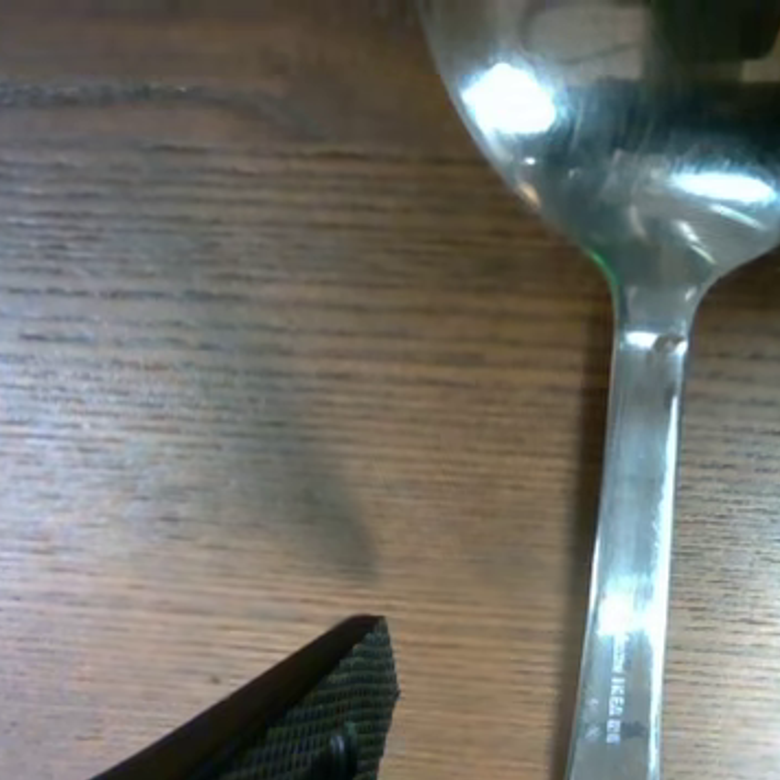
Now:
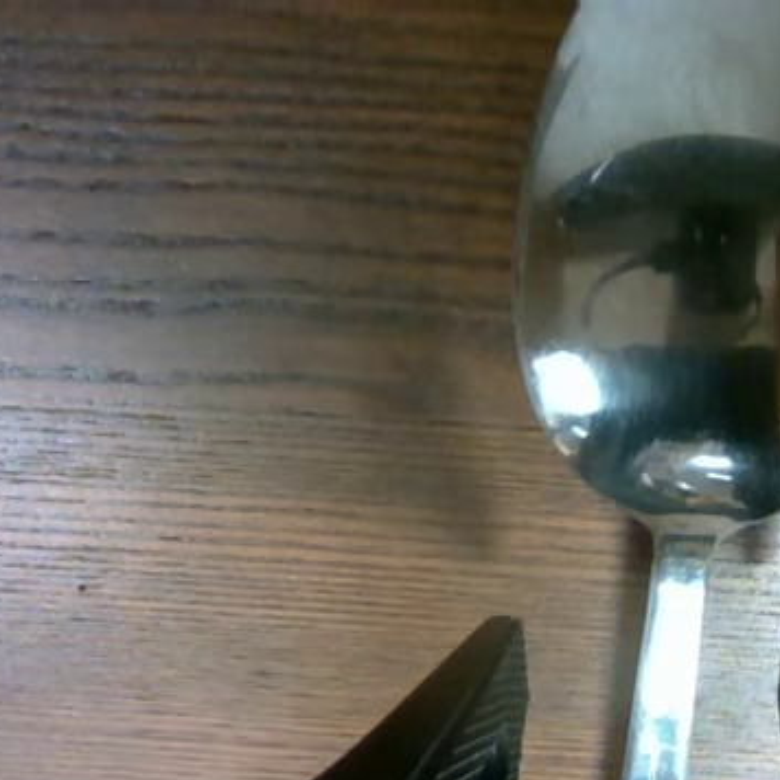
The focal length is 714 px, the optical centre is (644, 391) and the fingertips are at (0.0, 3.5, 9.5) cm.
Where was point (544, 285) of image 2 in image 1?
out of view
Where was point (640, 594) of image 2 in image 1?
[609, 406]
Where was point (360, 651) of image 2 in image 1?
[278, 490]
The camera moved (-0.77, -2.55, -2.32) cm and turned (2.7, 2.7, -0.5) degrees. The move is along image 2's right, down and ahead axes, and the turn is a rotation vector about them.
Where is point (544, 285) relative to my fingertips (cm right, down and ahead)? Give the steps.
Match in image 1: out of view, so can't triangulate
Depth by eye ≈ 7.7 cm
Right of the camera = (x − centre x) × depth ÷ focal length = (544 − 644) × 7.7 ÷ 714 = -1.1 cm
Down from the camera = (y − centre y) × depth ÷ focal length = (285 − 391) × 7.7 ÷ 714 = -1.1 cm
Offset = (right, down, depth) − fingertips = (-1.1, -1.1, 7.7) − (0.0, 3.5, 9.5) = (-1.1, -4.6, -1.8) cm
Would the fingertips close on that exact spot? no
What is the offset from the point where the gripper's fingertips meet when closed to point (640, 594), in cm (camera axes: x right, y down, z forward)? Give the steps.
Match in image 1: (609, 406)
Lens distortion: small
Corrected for the turn = (609, 406) rotated by (-2.7, -2.7, 0.5) degrees = (575, 439)
Parallax in y = 439 − 594 = -155 px
Pixels from centre = 439 − 391 = 48 px
Depth = (focal length × move down − pixels from centre × move ahead) ÷ parallax = (714 × (-2.55) − 48 × (-2.32)) ÷ (-155) = (-1820.7 − (-111.36)) ÷ (-155) = -1709.34 ÷ (-155) = 11.0 cm
Right of the camera = (x − centre x) × depth ÷ focal length = (640 − 644) × 11.0 ÷ 714 = -0.1 cm
Down from the camera = (y − centre y) × depth ÷ focal length = (594 − 391) × 11.0 ÷ 714 = 3.1 cm
Offset = (right, down, depth) − fingertips = (-0.1, 3.1, 11.0) − (0.0, 3.5, 9.5) = (-0.1, -0.4, 1.5) cm
Would the fingertips close on that exact spot? no
